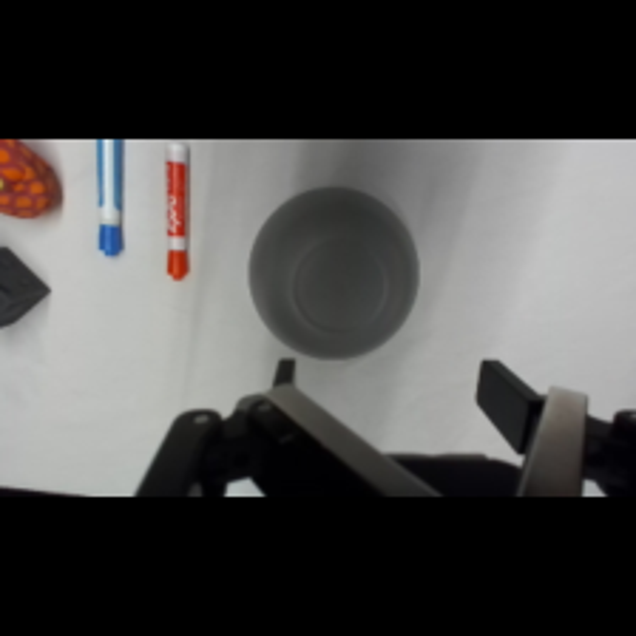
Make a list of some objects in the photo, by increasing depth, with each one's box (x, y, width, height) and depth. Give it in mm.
1. orange patterned object: [0, 139, 62, 80]; 286 mm
2. gray bowl: [250, 187, 170, 174]; 296 mm
3. red marker: [168, 142, 22, 139]; 306 mm
4. blue marker: [97, 139, 25, 117]; 312 mm
5. dark gray block: [0, 247, 51, 80]; 314 mm

